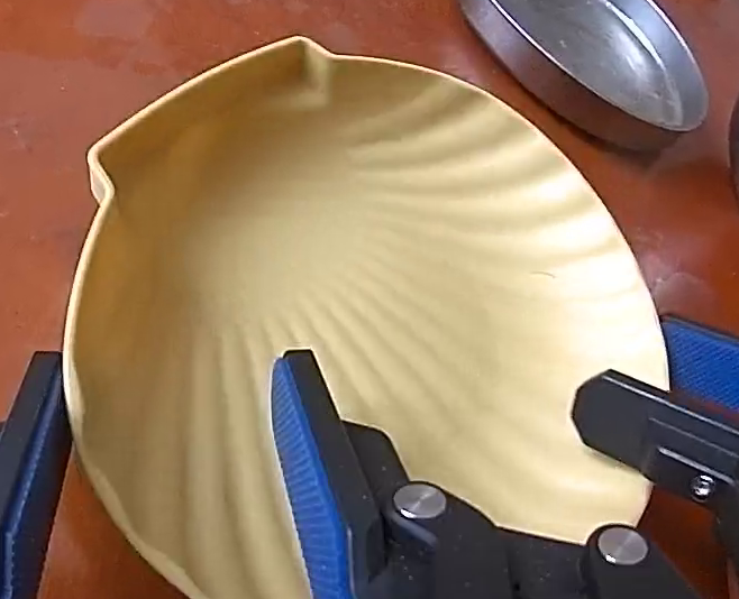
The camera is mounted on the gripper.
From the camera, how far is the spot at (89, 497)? About 12.2cm
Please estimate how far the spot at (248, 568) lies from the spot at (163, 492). About 2.1cm
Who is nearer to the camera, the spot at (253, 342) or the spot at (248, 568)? The spot at (248, 568)
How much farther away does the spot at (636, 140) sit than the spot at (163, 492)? About 13.2cm
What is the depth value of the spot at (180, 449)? About 12.5cm
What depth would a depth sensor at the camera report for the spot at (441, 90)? About 18.5cm
